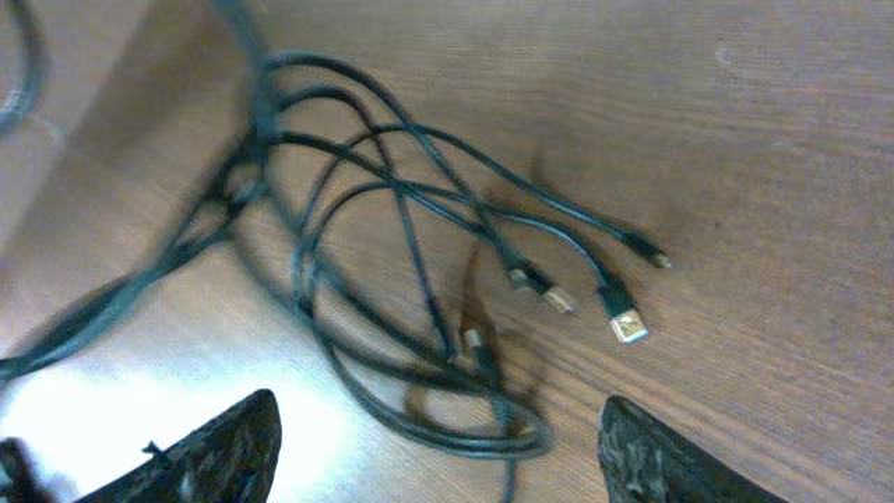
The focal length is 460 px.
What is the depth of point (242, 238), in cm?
43.4
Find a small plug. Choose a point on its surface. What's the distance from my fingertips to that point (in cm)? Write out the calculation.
Where the fingertips would meet: at (442, 416), depth ≈ 9.5 cm
Small plug: at (629, 326), depth ≈ 23.8 cm
Forward = object depth - fingertip depth = 23.8 - 9.5 = 14.3 cm
Right of the fingertips ≈ 9.8 cm
Down from the fingertips ≈ 0.5 cm
Distance = sqrt(forward^2 + right^2 + down^2) = sqrt(14.3^2 + 9.8^2 + 0.5^2) = 17.3 cm
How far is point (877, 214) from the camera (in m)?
0.206
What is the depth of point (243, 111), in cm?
52.0
